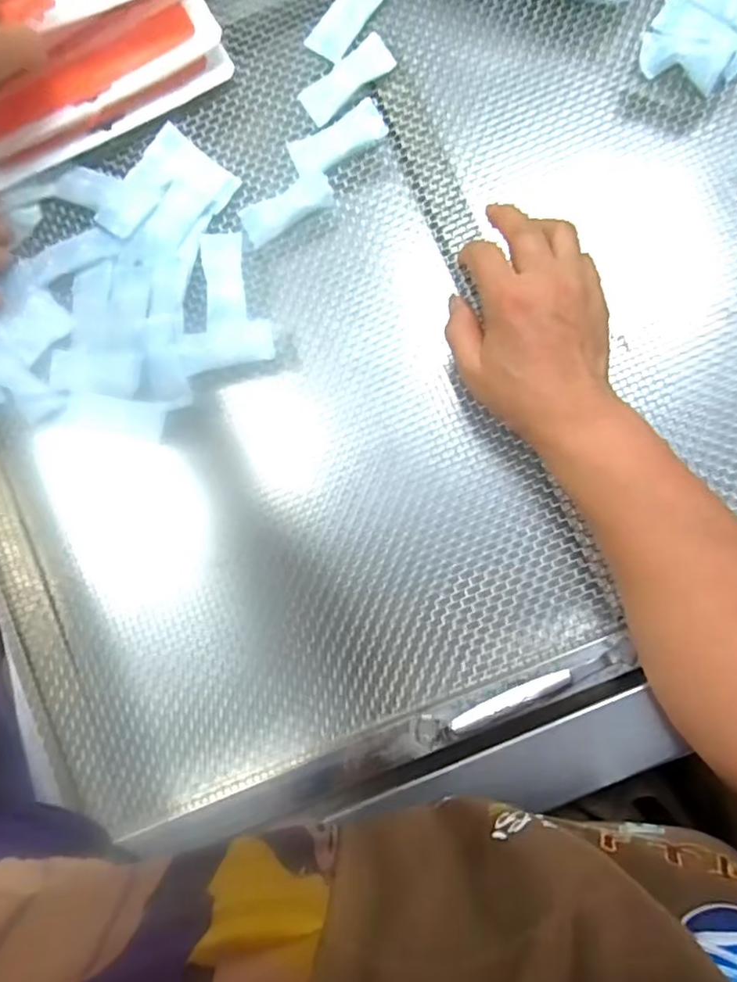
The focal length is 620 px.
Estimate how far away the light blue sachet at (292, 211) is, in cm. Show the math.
Edge pixels: (243, 232), (330, 184)
Real size ≈ 7.1 cm
Size in the image = sqrt((330 - 243)^2 + (232 - 184)^2) = 99 px
Depth = focal length * real size / size in the image = 620 * 7.1 / 99 = 44.5 cm
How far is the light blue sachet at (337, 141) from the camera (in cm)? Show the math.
Edge pixels: (294, 167), (382, 115)
Real size ≈ 7.1 cm
Size in the image = sqrt((382 - 294)^2 + (167 - 115)^2) = 102 px
Depth = focal length * real size / size in the image = 620 * 7.1 / 102 = 43.2 cm
